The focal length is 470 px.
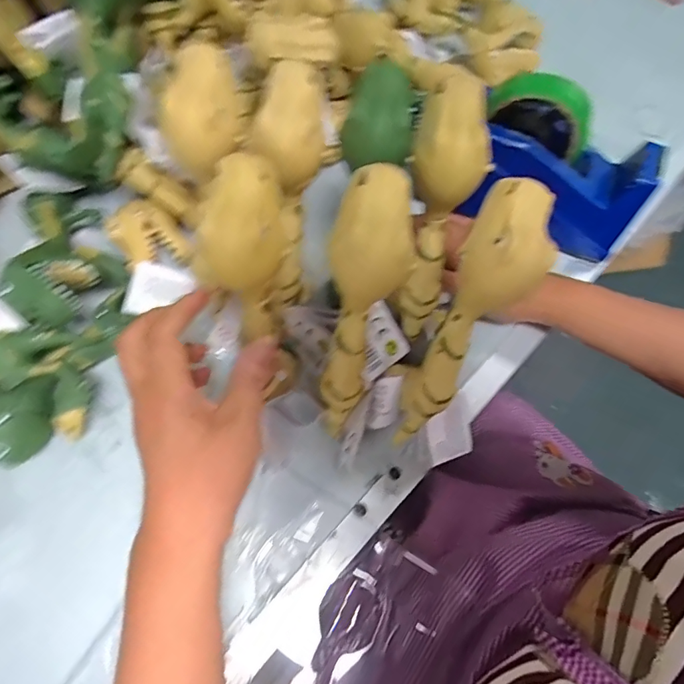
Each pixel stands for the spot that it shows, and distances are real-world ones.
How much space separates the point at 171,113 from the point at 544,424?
45.5 cm

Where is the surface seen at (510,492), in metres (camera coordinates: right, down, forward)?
(0.158, 0.141, 0.437)

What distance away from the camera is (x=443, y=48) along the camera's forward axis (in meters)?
0.559

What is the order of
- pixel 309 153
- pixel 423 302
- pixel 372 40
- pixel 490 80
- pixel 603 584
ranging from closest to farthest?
pixel 603 584
pixel 309 153
pixel 423 302
pixel 372 40
pixel 490 80

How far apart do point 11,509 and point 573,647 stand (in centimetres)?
39.9

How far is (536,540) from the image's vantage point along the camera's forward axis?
0.367 m

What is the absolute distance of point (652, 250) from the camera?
3.519 ft

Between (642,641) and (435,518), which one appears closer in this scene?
(642,641)

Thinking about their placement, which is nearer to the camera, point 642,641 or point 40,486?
point 642,641

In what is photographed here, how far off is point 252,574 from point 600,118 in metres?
1.249

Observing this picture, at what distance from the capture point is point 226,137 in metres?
0.292

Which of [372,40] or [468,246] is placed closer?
[468,246]

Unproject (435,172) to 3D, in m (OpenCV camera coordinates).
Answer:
(0.058, -0.105, 0.289)

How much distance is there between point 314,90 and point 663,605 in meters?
0.327

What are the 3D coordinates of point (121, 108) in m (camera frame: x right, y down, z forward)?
(-0.174, -0.185, 0.369)

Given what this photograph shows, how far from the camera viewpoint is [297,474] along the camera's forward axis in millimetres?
375

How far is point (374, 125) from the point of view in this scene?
28.8 cm

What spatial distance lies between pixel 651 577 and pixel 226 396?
23.0cm

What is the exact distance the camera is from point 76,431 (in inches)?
13.86

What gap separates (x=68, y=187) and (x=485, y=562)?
0.481 m

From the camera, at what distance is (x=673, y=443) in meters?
1.014

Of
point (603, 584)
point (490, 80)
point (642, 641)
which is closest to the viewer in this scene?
point (642, 641)

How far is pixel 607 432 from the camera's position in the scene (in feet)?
3.565
